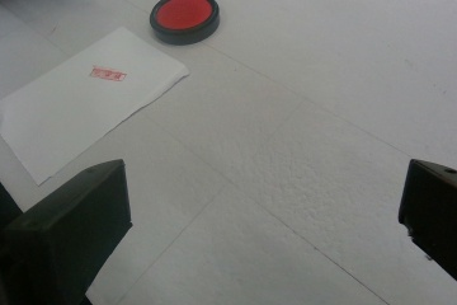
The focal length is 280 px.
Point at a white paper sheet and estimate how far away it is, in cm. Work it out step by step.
Position in the image: (60, 113)
Endpoints: (12, 148), (150, 46)
Apparent size = √((150 − 12)² + (148 − 46)²) = 172 px
Physical size ≈ 14.5 cm
Distance = focal length × physical size ÷ apparent size = 280 × 14.5 ÷ 172 = 23.6 cm
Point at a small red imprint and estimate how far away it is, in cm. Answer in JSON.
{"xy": [104, 73], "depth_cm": 25.3}
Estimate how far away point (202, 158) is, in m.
0.200
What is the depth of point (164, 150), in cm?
20.6
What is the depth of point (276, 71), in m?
0.237
